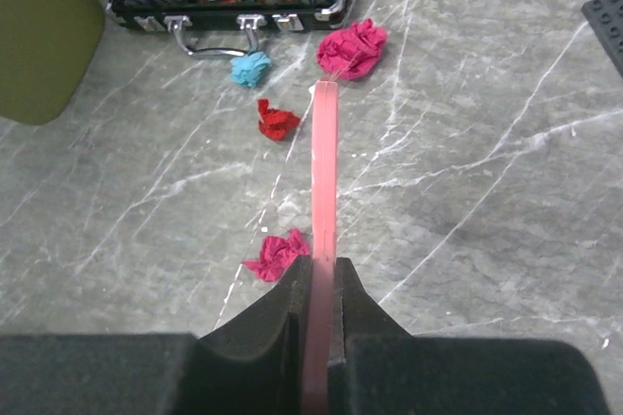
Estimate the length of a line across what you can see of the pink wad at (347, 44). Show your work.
Actual size ≈ 5.6 cm
Opposite edges: (330, 33), (375, 63)
Size in the image = √((375 − 330)² + (63 − 33)²) = 54 px
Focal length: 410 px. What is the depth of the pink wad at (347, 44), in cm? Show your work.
Distance = focal length × actual size ÷ size in the image = 410 × 5.6 ÷ 54 = 42.5 cm
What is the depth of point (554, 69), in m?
0.389
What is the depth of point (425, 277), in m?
0.385
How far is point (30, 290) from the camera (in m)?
0.496
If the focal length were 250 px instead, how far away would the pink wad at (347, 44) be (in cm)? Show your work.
Distance = focal length × actual size ÷ size in the image = 250 × 5.6 ÷ 54 = 25.9 cm
